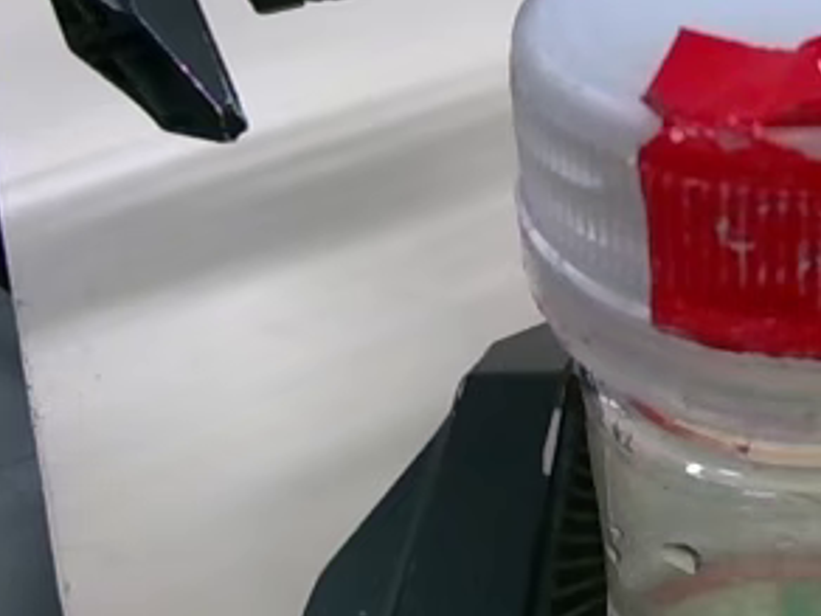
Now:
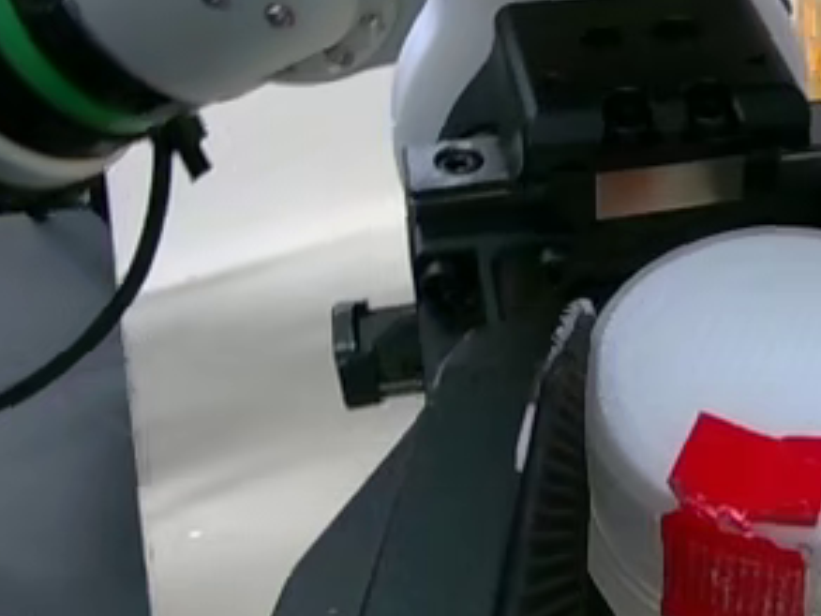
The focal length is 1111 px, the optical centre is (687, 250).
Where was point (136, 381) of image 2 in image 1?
[39, 407]
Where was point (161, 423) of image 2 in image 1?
[70, 448]
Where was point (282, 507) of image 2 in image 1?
[214, 524]
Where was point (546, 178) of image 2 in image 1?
moved
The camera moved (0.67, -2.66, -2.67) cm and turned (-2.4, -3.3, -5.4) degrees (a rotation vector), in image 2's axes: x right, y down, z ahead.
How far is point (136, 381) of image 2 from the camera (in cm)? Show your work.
In image 1: (39, 407)
Lens distortion: too large to triangulate
Estimated depth ≈ 34.7 cm
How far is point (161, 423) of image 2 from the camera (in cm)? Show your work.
In image 1: (70, 448)
Lens distortion: too large to triangulate
Estimated depth ≈ 33.4 cm
